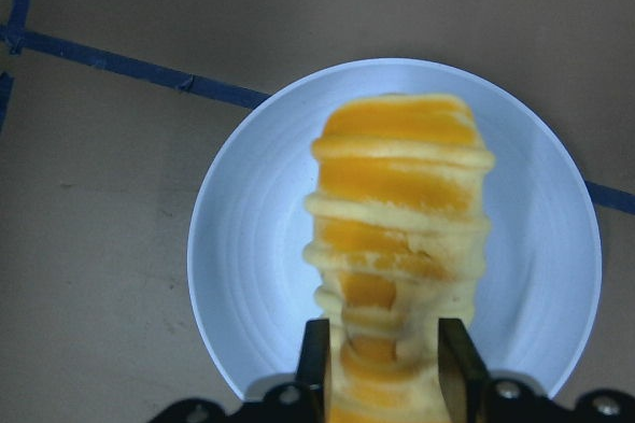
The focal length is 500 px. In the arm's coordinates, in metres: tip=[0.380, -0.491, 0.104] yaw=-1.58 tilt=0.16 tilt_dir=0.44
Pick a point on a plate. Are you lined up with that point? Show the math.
Plate: pixel (252, 283)
Going straight down, the gripper lands at: (383, 344)
Gap right in the picture ≈ -0.069 m
Gap up in the picture ≈ 0.001 m
Picture right, in the arm's axes = (cos(yaw), sin(yaw)) = (cos(-1.58), sin(-1.58)) = (-0.009, -1.000)
Picture up, in the arm's axes = (-sin(yaw), cos(yaw)) = (1.000, -0.009)
Move = gap right · picture right + gap up · picture up = -0.069 · (-0.009, -1.000) + 0.001 · (1.000, -0.009) = (0.002, 0.069) m
Goal = tip + move = (0.380, -0.491) + (0.002, 0.069) = (0.382, -0.422) m
Distance to move = √(0.002² + 0.069²) = 0.069 m
Lined up (within 0.02 m)? 0.069 ≥ 0.02, so no
